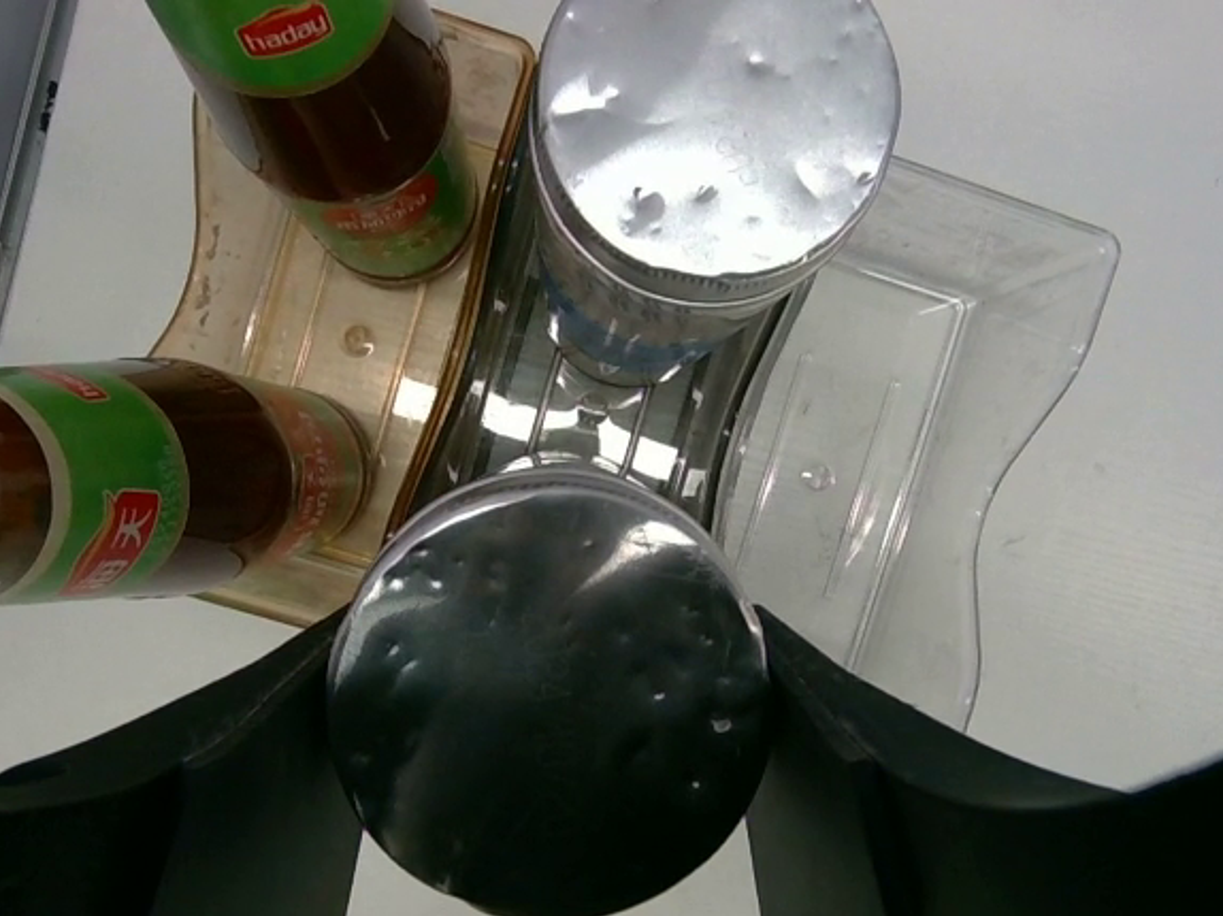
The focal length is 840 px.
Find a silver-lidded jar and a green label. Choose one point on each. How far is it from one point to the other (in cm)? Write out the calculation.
Silver-lidded jar: pixel (712, 139), depth ≈ 12.6 cm
Green label: pixel (267, 47), depth ≈ 13.1 cm
Difference in the image plane ≈ 7.2 cm
Depth difference = 13.1 − 12.6 = 0.5 cm
Total distance = √(difference in the image plane² + depth difference²) = √(7.2² + 0.5²) = 7.2 cm
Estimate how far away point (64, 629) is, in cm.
27.6
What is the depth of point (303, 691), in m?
0.104
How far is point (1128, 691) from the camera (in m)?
0.291
